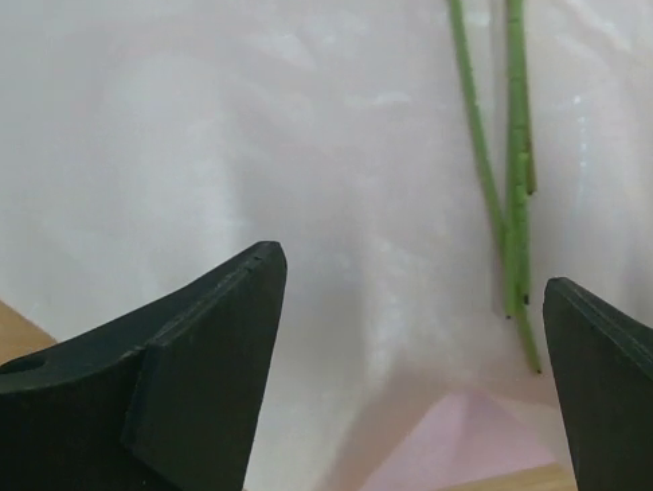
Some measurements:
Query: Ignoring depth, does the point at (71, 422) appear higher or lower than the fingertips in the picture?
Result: lower
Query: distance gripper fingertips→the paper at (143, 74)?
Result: about 0.168 meters
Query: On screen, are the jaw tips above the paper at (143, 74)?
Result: no
